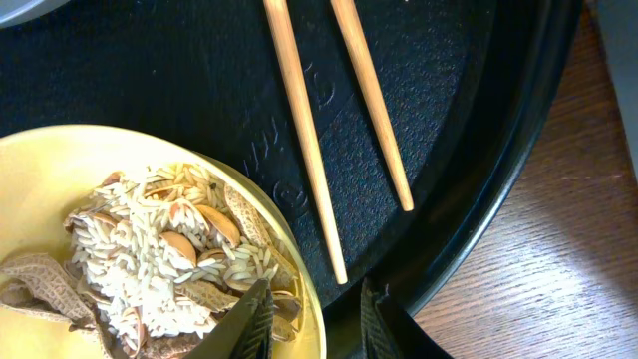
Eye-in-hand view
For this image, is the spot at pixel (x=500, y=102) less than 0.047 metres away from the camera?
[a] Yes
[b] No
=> b
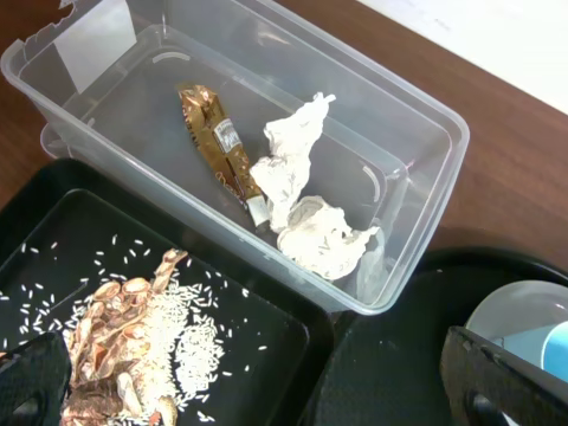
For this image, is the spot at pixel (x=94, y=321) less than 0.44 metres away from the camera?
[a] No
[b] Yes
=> b
